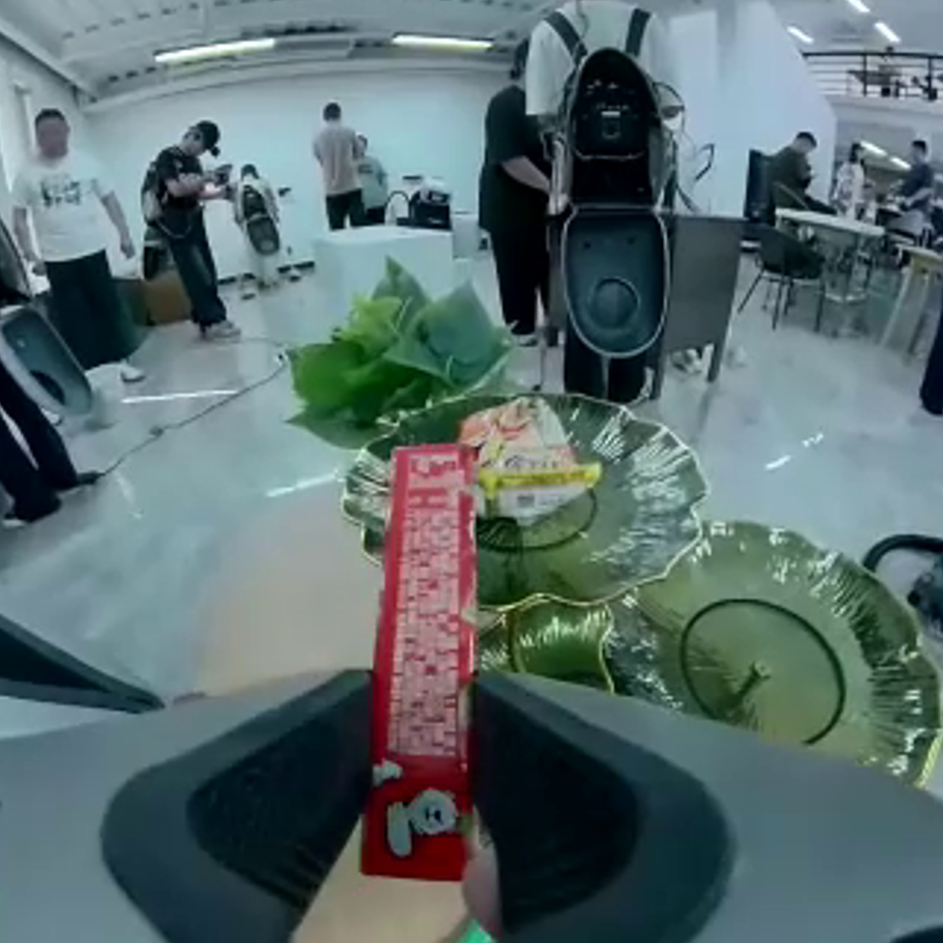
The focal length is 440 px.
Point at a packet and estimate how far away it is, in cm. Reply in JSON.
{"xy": [427, 650], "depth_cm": 11.0}
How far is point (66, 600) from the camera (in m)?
1.045
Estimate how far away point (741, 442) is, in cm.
145.6
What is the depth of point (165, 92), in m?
3.658
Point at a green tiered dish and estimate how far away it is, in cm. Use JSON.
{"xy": [656, 503], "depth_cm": 18.0}
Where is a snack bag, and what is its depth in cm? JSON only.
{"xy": [527, 462], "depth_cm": 18.3}
